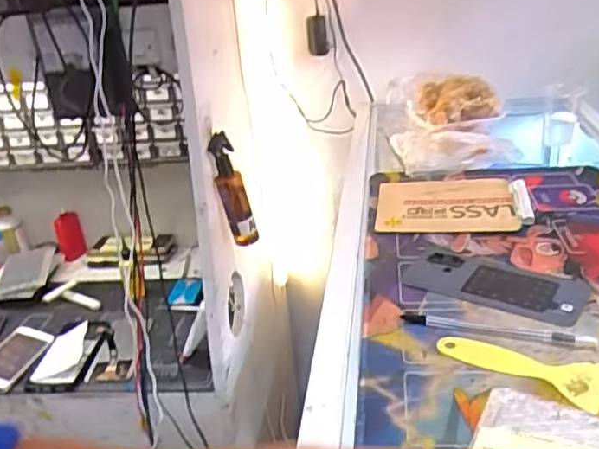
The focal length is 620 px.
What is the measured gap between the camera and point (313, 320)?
135.5 centimetres

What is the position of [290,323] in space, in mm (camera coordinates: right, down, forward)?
(-19, 220, 1366)

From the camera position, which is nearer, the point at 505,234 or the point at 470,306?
the point at 470,306

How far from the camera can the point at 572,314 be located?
51.2 centimetres

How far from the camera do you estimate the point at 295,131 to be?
1228 mm

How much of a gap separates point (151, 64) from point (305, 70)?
35.0cm

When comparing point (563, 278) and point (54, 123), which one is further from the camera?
point (54, 123)

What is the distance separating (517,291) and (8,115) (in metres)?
0.910

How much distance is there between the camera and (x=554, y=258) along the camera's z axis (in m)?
0.595

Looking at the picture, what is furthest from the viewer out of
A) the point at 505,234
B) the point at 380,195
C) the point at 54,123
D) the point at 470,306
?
the point at 54,123

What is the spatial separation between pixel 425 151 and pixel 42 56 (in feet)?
1.743

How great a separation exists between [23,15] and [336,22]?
606 mm

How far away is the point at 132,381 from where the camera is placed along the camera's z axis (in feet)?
3.106

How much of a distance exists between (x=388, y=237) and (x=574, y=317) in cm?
22.4

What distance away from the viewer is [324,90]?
1.142m

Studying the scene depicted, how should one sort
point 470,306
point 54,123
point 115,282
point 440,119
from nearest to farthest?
point 470,306 → point 440,119 → point 54,123 → point 115,282

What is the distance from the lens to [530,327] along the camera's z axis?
1.652 ft

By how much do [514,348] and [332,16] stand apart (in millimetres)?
902

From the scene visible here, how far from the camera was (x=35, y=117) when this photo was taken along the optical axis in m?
1.065

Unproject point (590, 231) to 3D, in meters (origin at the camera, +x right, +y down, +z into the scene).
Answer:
(0.307, 0.007, 0.638)

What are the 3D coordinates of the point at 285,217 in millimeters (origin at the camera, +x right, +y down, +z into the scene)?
(-31, -15, 1360)

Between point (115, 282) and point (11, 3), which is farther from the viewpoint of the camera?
point (115, 282)

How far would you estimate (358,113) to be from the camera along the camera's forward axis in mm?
1141
